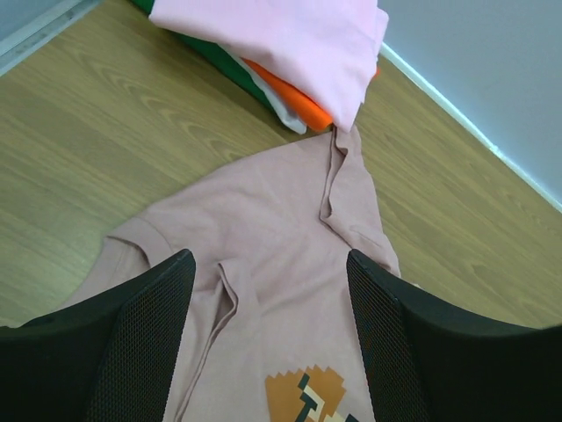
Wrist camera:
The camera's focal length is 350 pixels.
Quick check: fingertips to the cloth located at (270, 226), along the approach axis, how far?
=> Still 5.3 inches.
